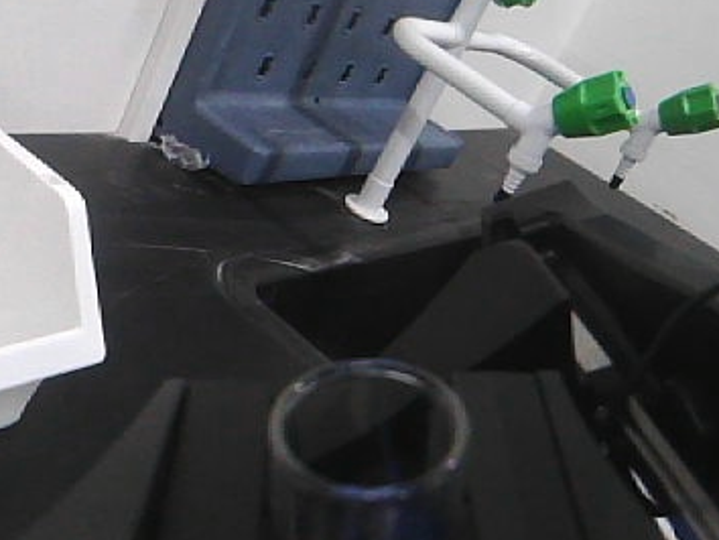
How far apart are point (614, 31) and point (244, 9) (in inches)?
31.81

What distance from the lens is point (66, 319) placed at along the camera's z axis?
1.481ft

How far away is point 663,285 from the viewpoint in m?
0.149

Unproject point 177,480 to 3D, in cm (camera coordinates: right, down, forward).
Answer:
(-1.8, 2.1, 10.0)

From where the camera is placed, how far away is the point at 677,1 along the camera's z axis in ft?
4.596

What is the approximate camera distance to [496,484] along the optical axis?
0.319 ft

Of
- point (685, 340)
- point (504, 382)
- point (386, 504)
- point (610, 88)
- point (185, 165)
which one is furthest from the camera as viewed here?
point (185, 165)

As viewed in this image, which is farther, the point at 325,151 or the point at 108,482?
the point at 325,151

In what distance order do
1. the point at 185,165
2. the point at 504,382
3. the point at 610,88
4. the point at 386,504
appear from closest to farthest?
the point at 386,504 → the point at 504,382 → the point at 610,88 → the point at 185,165

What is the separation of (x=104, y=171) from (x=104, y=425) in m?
0.295

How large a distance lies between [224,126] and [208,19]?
8.8cm

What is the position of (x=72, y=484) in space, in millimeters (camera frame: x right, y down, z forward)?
(-131, 97, 464)

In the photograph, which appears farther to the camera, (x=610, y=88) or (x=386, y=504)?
(x=610, y=88)

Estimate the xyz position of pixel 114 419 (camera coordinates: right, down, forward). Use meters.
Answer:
(-0.124, 0.076, 0.514)

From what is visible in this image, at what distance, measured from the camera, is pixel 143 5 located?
0.762 m

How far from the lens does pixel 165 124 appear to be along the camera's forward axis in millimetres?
828

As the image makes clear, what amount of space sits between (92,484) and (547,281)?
0.081 metres

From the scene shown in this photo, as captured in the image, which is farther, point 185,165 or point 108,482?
point 185,165

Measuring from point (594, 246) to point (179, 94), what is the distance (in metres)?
0.697

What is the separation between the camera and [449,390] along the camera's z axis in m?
0.104

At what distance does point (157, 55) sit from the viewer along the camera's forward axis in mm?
800

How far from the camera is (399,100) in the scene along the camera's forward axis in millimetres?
1104

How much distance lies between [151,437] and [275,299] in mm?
604
